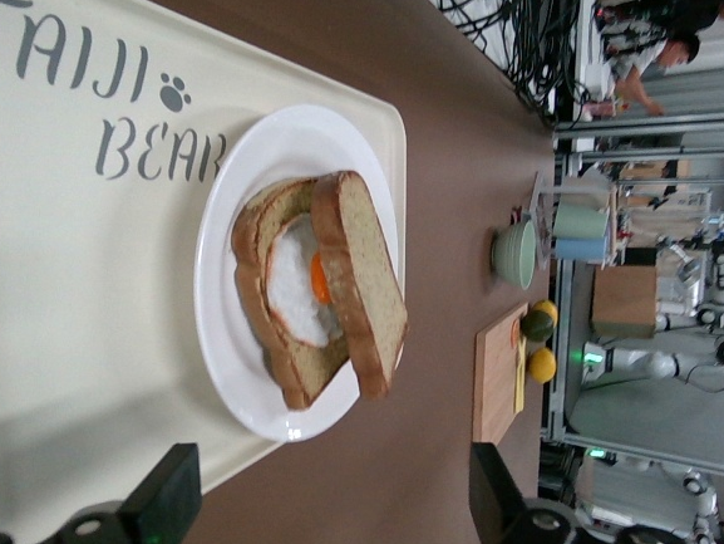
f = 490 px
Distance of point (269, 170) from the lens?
Roughly 32.4 cm.
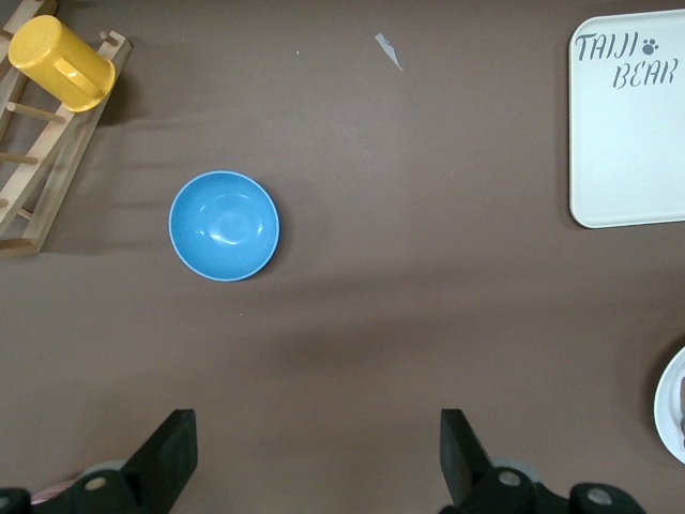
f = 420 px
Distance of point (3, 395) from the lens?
Roughly 58.6 cm.
